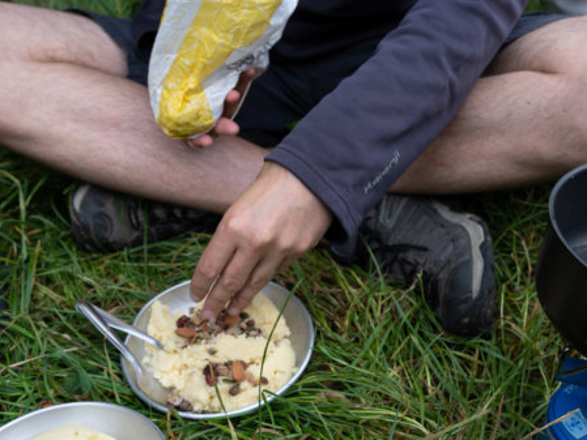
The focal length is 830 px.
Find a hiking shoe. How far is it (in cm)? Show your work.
Pixel: (130, 220)
Edge pixels: (71, 217), (217, 222)
Size in pixels = √((217 - 71)² + (222 - 217)²) = 146 px
Physical size ≈ 13.4 cm
Depth = focal length · physical size / size in pixels = 830 · 13.4 / 146 = 76.2 cm
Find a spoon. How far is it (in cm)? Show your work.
Pixel: (117, 324)
Edge pixels: (79, 302), (162, 349)
Size in pixels = √((162 - 79)² + (349 - 302)²) = 95 px
Physical size ≈ 7.6 cm
Depth = focal length · physical size / size in pixels = 830 · 7.6 / 95 = 66.4 cm
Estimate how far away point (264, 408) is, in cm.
63.3
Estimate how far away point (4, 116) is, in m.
0.742
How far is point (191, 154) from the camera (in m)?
0.735
